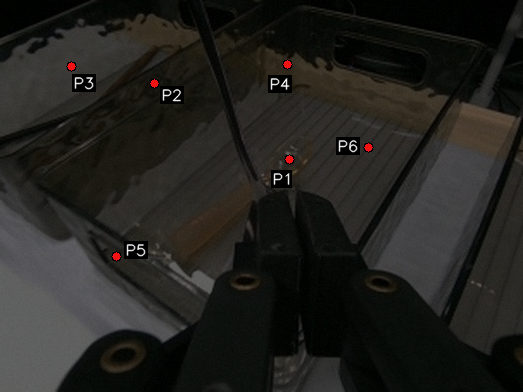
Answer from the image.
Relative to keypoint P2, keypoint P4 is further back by 8 cm.
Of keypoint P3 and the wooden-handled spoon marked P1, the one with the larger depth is keypoint P3.
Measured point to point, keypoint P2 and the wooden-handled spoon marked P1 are 11 cm apart.
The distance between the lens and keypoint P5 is 19 cm.
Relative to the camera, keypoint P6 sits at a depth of 30 cm.
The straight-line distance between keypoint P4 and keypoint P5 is 24 cm.
